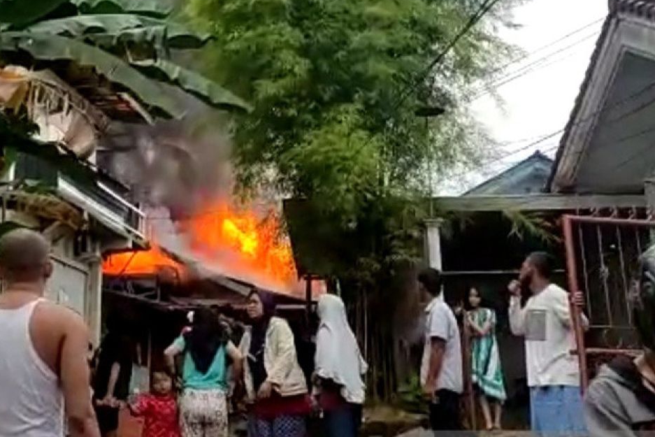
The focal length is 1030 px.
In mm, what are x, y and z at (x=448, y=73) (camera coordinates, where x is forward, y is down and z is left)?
(11697, -1631, -1361)

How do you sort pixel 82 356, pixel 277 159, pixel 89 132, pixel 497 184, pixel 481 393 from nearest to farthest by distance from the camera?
pixel 82 356
pixel 89 132
pixel 481 393
pixel 277 159
pixel 497 184

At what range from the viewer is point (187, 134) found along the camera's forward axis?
15272 millimetres

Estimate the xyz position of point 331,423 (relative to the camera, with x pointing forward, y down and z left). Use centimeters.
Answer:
(659, 131, -3)

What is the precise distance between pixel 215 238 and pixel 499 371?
1039 cm

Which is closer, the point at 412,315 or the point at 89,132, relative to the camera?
the point at 89,132

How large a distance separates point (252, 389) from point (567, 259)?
9.13 ft

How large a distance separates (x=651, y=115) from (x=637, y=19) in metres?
1.20

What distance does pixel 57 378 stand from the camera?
320cm

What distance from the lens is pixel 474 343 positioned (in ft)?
30.2

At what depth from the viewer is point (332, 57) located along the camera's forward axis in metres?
10.7

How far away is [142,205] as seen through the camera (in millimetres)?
18568

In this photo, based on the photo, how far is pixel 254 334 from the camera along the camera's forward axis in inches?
320

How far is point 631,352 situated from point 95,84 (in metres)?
4.79

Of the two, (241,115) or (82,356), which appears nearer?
(82,356)

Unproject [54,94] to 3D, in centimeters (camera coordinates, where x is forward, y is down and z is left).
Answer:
(632, -76, 168)

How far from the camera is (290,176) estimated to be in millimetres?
10902

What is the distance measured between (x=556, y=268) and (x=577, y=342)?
448 centimetres

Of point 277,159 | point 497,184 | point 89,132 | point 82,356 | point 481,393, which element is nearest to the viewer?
point 82,356

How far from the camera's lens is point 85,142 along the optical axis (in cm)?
688

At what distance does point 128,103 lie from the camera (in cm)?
735

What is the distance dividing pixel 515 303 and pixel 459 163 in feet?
16.4

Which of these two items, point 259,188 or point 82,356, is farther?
point 259,188
